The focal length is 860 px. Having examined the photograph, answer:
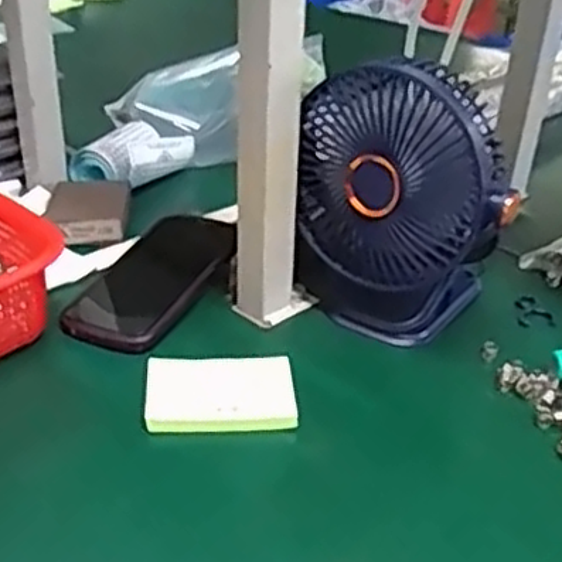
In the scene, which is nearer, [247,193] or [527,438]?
[527,438]

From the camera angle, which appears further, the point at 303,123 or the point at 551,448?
the point at 303,123

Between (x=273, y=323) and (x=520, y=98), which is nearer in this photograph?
(x=273, y=323)

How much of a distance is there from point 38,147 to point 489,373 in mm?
475

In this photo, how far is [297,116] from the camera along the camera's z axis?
1.960ft

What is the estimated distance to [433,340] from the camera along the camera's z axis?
642 mm

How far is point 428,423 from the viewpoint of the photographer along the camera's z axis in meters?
0.557

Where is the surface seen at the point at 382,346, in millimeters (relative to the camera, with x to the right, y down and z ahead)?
(74, 49, 635)

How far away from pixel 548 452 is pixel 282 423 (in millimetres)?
166

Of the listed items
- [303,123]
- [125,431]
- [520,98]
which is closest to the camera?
[125,431]

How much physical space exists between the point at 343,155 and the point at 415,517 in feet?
0.839

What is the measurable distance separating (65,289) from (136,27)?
1.264 m

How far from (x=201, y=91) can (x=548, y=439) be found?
1.921ft

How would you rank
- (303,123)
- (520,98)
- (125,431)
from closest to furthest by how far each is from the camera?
(125,431), (303,123), (520,98)

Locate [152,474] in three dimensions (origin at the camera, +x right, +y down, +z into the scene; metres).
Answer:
(-0.079, 0.119, 0.511)

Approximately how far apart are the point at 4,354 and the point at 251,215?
20.1 centimetres

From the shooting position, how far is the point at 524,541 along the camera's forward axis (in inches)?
18.43

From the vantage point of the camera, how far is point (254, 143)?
0.592 metres

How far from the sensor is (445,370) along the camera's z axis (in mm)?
612

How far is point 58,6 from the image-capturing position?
175.2 cm

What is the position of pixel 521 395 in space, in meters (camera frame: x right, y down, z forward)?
(0.162, 0.079, 0.588)

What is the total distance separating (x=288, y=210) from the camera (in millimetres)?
620

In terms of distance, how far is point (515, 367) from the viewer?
606 mm
